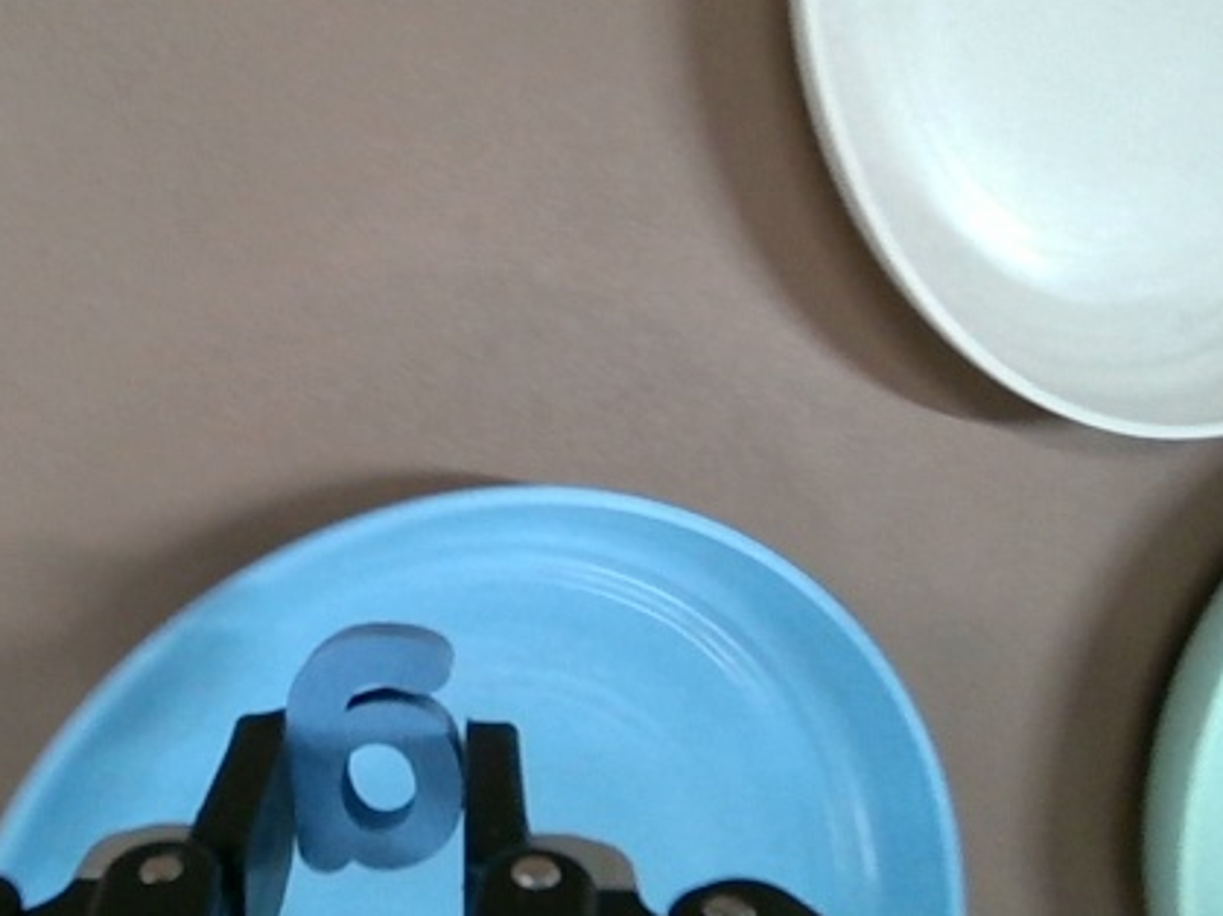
From the blue plate at (713, 722) to the blue curled letter at (369, 678): what is the 3D move in camera-relative left/right, up/down and forward/back? (Unit: millimeters) left 67mm, then up 31mm, then back 87mm
Is the blue curled letter at (369, 678) less wide than 10mm? Write 1 for yes and 0 for no. 0
